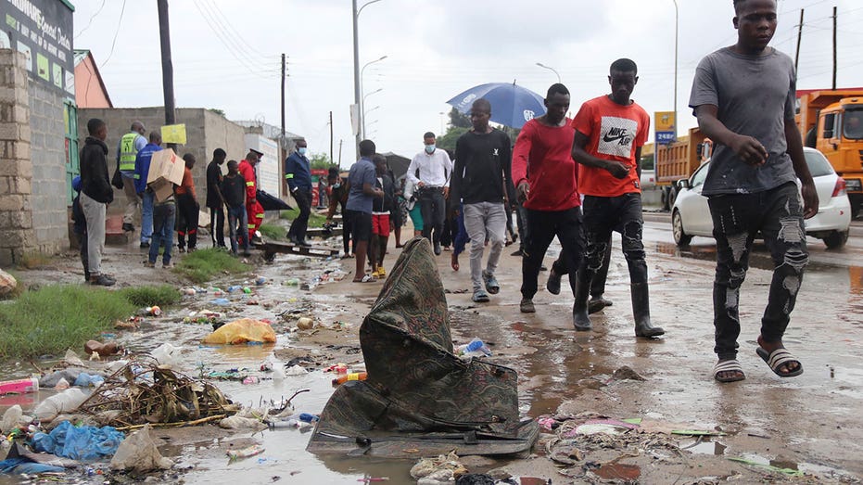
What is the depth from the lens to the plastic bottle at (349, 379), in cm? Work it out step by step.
Opposite edges: (331, 382), (367, 374)
Real size parallel to the image plane ≈ 20.3 cm
Apparent size = sqrt((367 - 331)^2 + (382 - 374)^2) = 37 px
Focal length ≈ 860 px
Distance from the camera = focal length * real size / apparent size = 860 * 20.3 / 37 = 471.8 cm
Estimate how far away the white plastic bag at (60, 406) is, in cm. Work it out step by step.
Opposite edges: (34, 416), (89, 393)
Real size parallel to the image plane ≈ 29.0 cm
Apparent size = sqrt((89 - 34)^2 + (416 - 393)^2) = 60 px
Distance from the camera = focal length * real size / apparent size = 860 * 29.0 / 60 = 415.7 cm
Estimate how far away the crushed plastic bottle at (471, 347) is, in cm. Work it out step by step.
Opposite edges: (455, 350), (490, 349)
Real size parallel to the image plane ≈ 22.2 cm
Apparent size = sqrt((490 - 455)^2 + (350 - 349)^2) = 35 px
Distance from the camera = focal length * real size / apparent size = 860 * 22.2 / 35 = 545.5 cm
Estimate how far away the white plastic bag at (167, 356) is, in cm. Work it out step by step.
Opposite edges: (149, 354), (180, 354)
Real size parallel to the image plane ≈ 20.0 cm
Apparent size = 180 - 149 = 31 px
Distance from the camera = focal length * real size / apparent size = 860 * 20.0 / 31 = 554.8 cm
